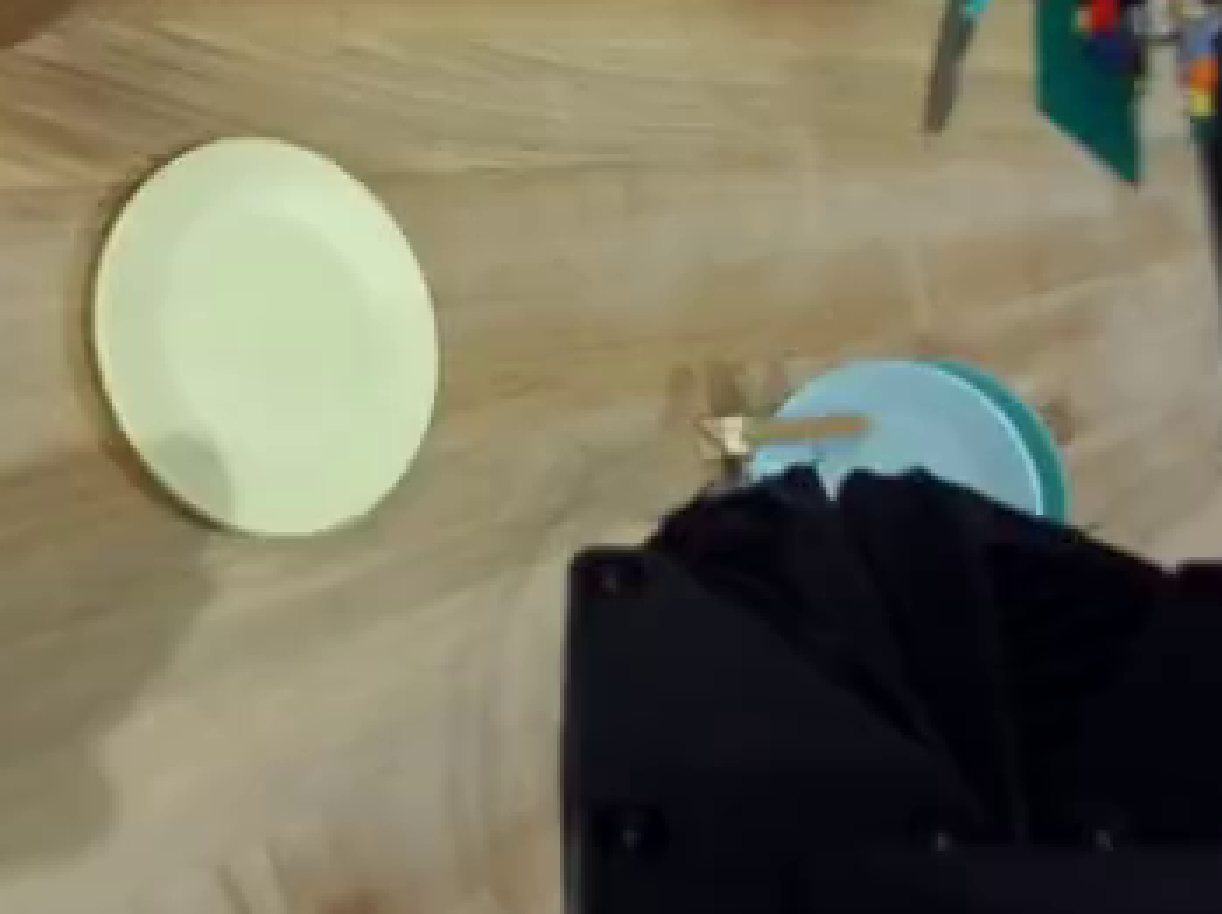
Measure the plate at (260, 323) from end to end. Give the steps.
Actual size ≈ 11.3 cm
Opposite edges: (264, 141), (264, 534)
Size in pixels = 534 - 141 = 393 px
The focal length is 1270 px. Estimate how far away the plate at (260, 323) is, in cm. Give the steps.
Depth = focal length * actual size / size in pixels = 1270 * 11.3 / 393 = 36.5 cm
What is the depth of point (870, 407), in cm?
48.6
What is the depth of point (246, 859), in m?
0.35
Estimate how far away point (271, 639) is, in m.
0.36
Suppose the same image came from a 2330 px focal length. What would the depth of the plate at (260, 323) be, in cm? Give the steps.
Depth = focal length * actual size / size in pixels = 2330 * 11.3 / 393 = 67.0 cm
